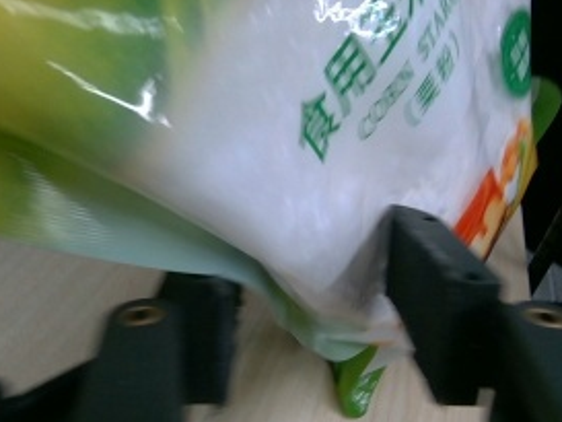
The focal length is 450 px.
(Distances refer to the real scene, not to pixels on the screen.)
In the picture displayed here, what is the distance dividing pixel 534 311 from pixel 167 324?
5.7cm

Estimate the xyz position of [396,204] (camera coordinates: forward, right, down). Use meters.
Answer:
(0.103, 0.026, -0.001)

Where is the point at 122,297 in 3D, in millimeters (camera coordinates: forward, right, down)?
(151, -54, 29)

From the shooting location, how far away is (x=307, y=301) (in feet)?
0.307

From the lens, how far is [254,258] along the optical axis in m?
0.082

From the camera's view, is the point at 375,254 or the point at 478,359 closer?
the point at 478,359

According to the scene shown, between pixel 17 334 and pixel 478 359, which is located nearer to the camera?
pixel 478 359

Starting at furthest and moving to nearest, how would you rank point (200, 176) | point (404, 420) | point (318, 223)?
1. point (404, 420)
2. point (318, 223)
3. point (200, 176)

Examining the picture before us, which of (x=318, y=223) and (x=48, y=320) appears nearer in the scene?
(x=318, y=223)

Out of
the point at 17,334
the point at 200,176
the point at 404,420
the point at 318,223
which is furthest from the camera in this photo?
the point at 404,420

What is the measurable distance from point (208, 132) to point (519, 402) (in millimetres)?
59

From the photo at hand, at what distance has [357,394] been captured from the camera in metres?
0.160

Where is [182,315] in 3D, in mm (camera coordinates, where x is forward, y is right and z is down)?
(73, -16, 17)

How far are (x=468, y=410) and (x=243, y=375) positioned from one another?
0.333 ft

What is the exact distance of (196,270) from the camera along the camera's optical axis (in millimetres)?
76

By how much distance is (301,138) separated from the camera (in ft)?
0.259

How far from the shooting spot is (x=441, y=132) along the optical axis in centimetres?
11.2

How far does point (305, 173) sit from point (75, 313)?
0.100m

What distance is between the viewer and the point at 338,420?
0.158 meters

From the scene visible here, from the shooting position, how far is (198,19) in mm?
61

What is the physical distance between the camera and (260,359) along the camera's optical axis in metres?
0.159

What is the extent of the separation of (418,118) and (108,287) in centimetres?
11.3
